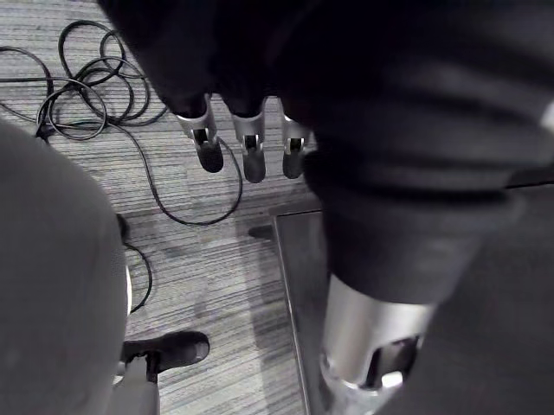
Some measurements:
Comparing how far pixel x=230, y=252 and pixel x=238, y=105 are from the camera, the nearer is pixel x=238, y=105.
Comparing how far pixel x=164, y=289 and pixel x=513, y=239 are from the camera, the nearer is pixel x=513, y=239.
Comparing how far pixel x=171, y=184 and pixel x=394, y=399 are from the camera, the nearer is pixel x=394, y=399.
Pixel x=143, y=300 sits 55.1 centimeters from the camera.
The distance separating pixel x=230, y=252 and pixel x=164, y=289 is roughly 15.9 centimeters.
